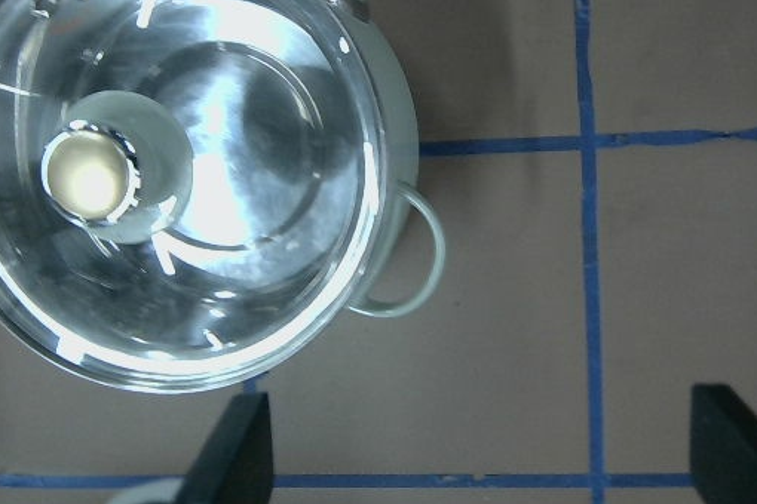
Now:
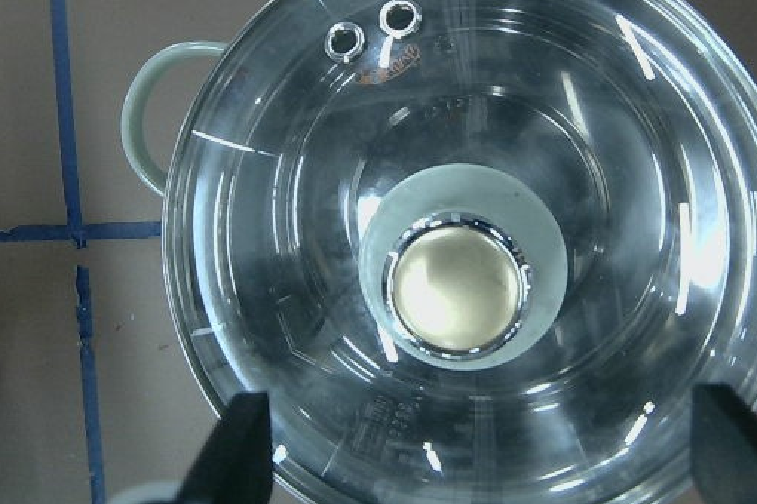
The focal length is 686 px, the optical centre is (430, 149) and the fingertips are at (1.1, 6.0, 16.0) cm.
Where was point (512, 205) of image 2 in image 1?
[149, 122]
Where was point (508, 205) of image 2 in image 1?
[145, 121]
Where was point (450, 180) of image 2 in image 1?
[105, 102]
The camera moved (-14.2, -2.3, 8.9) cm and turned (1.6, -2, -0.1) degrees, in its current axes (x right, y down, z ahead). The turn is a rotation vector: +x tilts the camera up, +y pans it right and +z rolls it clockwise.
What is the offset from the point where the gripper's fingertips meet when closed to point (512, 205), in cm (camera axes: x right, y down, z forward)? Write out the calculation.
Same point in image 1: (149, 122)
Lens distortion: small
Without the rotation = (149, 122) rotated by (-1.6, 2, 0.1) degrees = (177, 141)
Parallax in x = 177 − 512 = -335 px
Pixels from centre = 177 − 430 = -253 px
Depth = (focal length × move right − pixels from centre × move ahead) ÷ parallax = (686 × (-14.2) − (-253) × 8.9) ÷ (-335) = (-9741.2 − (-2251.7)) ÷ (-335) = -7489.5 ÷ (-335) = 22.4 cm
Right of the camera = (x − centre x) × depth ÷ focal length = (512 − 430) × 22.4 ÷ 686 = 2.7 cm
Down from the camera = (y − centre y) × depth ÷ focal length = (205 − 149) × 22.4 ÷ 686 = 1.8 cm
From the fingertips = (right, down, depth) − fingertips = (2.7, 1.8, 22.4) − (1.1, 6.0, 16.0) = (1.6, -4.2, 6.4) cm
Would closing now pinch that exact spot? no
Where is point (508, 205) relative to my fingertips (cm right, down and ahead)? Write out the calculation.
Same point in image 1: (145, 121)
Lens distortion: small
Without the rotation = (145, 121) rotated by (-1.6, 2, 0.1) degrees = (173, 140)
Parallax in x = 173 − 508 = -335 px
Pixels from centre = 173 − 430 = -257 px
Depth = (focal length × move right − pixels from centre × move ahead) ÷ parallax = (686 × (-14.2) − (-257) × 8.9) ÷ (-335) = (-9741.2 − (-2287.3)) ÷ (-335) = -7453.9 ÷ (-335) = 22.3 cm
Right of the camera = (x − centre x) × depth ÷ focal length = (508 − 430) × 22.3 ÷ 686 = 2.5 cm
Down from the camera = (y − centre y) × depth ÷ focal length = (205 − 149) × 22.3 ÷ 686 = 1.8 cm
From the fingertips = (right, down, depth) − fingertips = (2.5, 1.8, 22.3) − (1.1, 6.0, 16.0) = (1.4, -4.2, 6.3) cm
Would closing now pinch that exact spot? no
